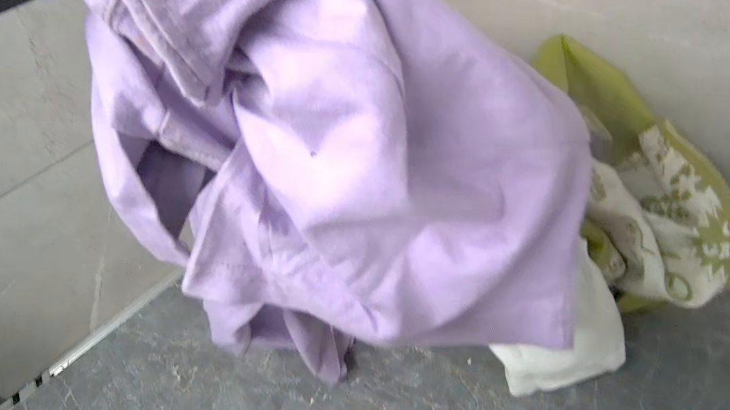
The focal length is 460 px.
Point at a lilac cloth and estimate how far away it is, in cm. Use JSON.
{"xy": [370, 158], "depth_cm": 14.8}
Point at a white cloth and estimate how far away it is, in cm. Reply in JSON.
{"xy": [537, 367], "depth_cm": 34.1}
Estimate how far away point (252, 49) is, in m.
0.157
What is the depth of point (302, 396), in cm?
42.1
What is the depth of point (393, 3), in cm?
15.6
